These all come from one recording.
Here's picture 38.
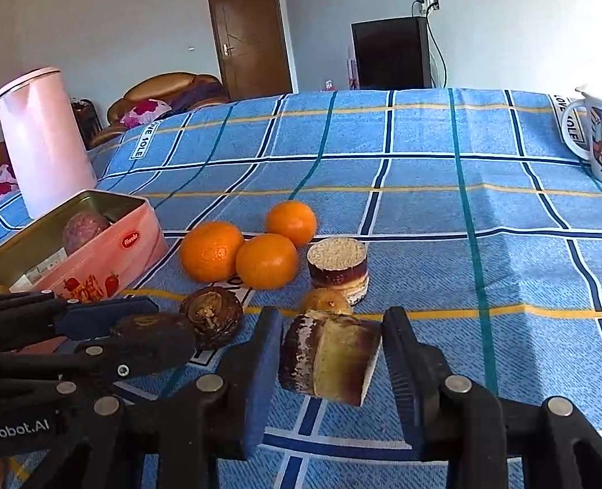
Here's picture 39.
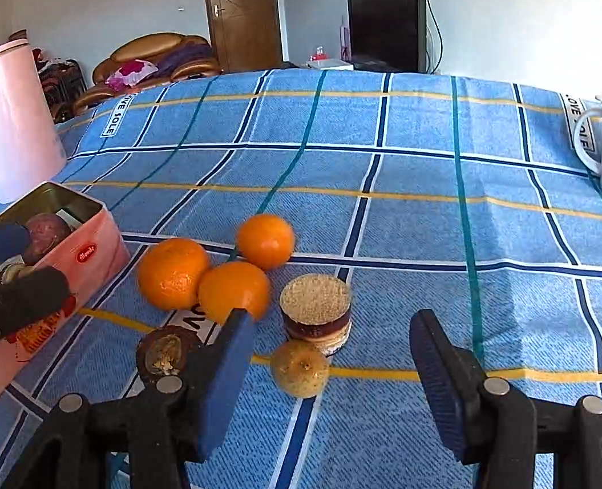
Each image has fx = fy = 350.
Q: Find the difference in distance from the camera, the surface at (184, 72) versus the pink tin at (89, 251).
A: 2674 millimetres
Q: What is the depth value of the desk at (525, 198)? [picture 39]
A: 246 millimetres
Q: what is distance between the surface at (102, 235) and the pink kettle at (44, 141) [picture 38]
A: 322 millimetres
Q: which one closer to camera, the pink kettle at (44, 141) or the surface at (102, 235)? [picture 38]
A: the surface at (102, 235)
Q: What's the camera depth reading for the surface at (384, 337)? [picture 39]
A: 174 millimetres
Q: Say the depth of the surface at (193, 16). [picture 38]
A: 3431 millimetres
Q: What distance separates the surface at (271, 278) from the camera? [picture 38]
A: 211 millimetres
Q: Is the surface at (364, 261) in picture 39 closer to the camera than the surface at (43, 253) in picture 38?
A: yes
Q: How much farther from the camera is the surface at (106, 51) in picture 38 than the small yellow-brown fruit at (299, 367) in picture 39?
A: 3140 millimetres
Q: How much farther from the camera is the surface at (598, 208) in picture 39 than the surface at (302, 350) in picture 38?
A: 114 millimetres
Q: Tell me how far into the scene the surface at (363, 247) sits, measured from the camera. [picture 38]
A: 196 millimetres
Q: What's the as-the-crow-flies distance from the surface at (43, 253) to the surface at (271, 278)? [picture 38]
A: 278 millimetres
